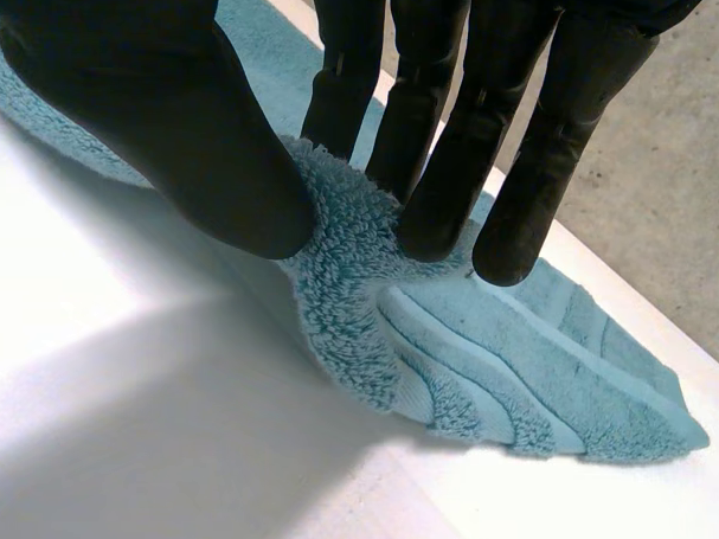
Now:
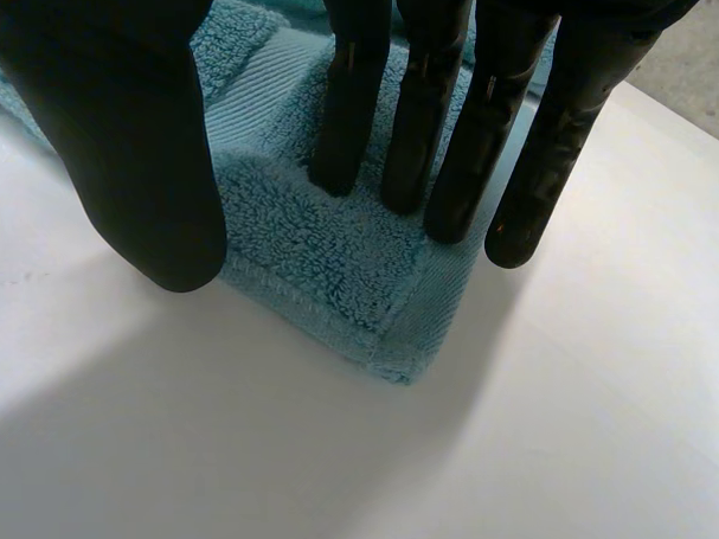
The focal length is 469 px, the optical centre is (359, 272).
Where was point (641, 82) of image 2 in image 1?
[680, 320]
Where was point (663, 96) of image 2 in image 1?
[700, 338]
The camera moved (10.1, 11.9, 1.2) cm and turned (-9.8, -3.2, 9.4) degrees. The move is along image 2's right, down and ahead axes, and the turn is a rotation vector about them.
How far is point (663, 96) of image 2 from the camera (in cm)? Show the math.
Match in image 1: (700, 338)
Lens distortion: small
With the camera's turn undone = (700, 338) rotated by (9.8, 3.2, -9.4) degrees = (742, 198)
Disparity in y = 198 - 96 = 102 px
Pixels from centre = 198 - 272 = -74 px
Depth = (focal length · move down - pixels from centre · move ahead) / disparity = (469 · 11.9 - (-74) · 1.2) / 102 = (5581.1 - (-88.8)) / 102 = 5669.9 / 102 = 55.6 cm
